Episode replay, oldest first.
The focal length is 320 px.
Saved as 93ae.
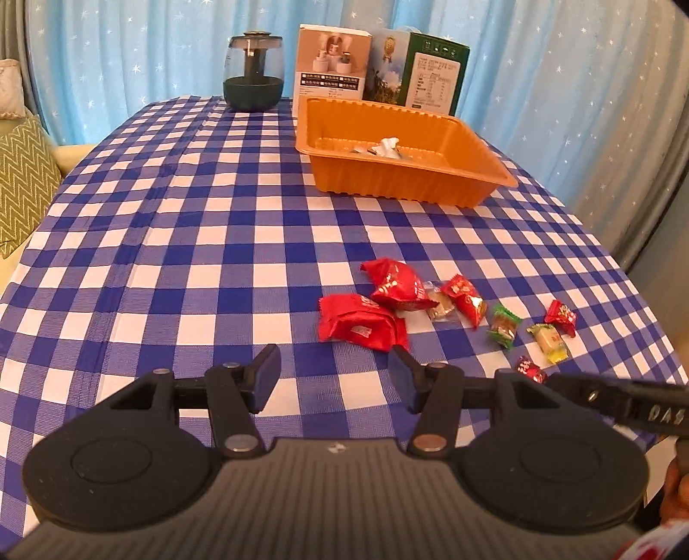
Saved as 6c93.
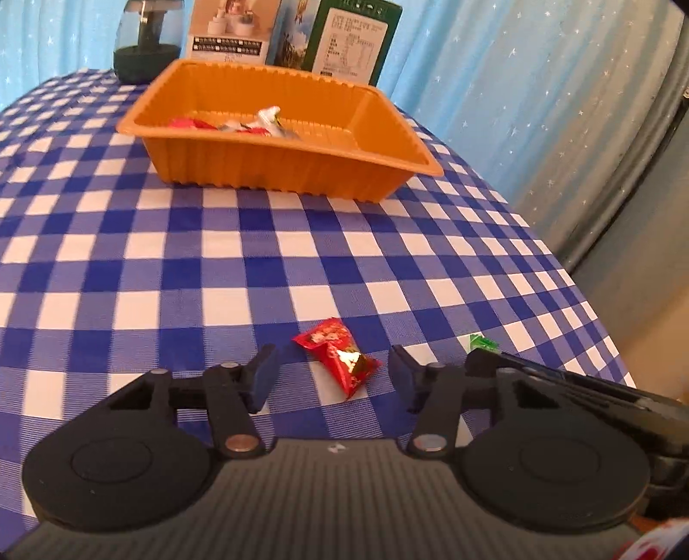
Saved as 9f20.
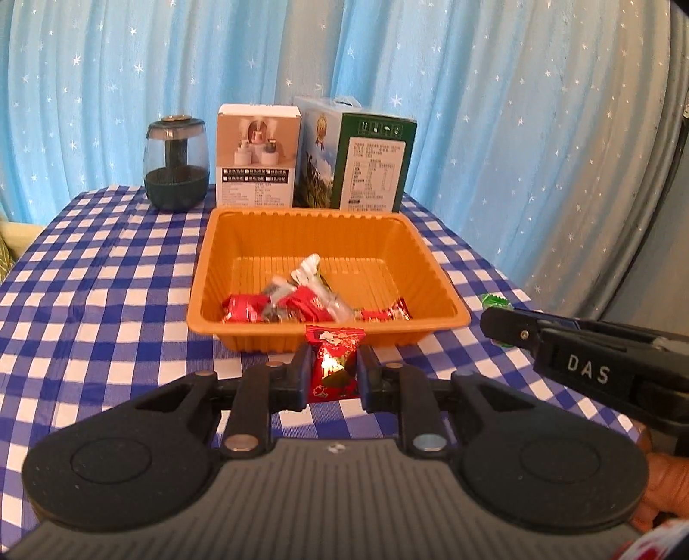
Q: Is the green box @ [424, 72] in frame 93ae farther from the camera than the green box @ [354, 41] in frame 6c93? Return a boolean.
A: true
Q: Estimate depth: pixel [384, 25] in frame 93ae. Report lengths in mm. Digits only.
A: 608
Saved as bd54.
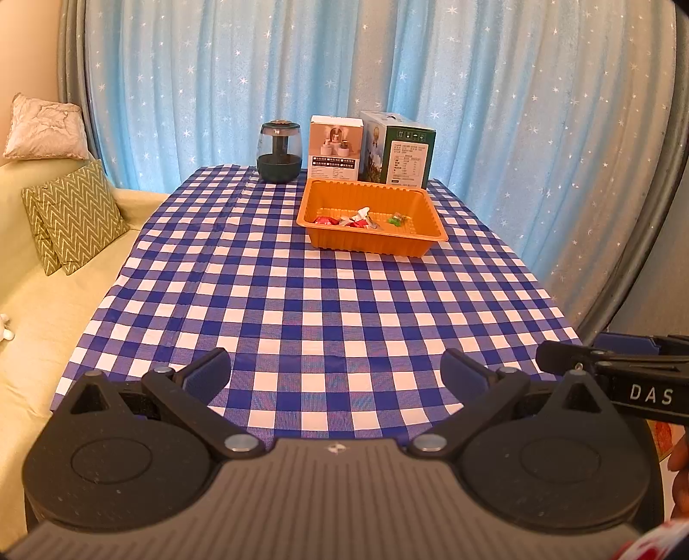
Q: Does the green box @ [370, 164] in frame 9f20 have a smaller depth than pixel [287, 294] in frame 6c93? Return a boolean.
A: false
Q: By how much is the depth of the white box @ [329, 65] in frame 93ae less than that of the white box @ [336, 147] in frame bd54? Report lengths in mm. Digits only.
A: 269
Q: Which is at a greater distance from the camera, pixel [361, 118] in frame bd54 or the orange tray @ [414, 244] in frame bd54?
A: pixel [361, 118] in frame bd54
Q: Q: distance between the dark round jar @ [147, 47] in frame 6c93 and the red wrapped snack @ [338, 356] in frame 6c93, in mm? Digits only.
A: 572
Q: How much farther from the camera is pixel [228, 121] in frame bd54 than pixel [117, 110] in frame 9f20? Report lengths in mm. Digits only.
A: 416
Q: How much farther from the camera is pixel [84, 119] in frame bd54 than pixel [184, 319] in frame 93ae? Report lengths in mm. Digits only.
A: 827
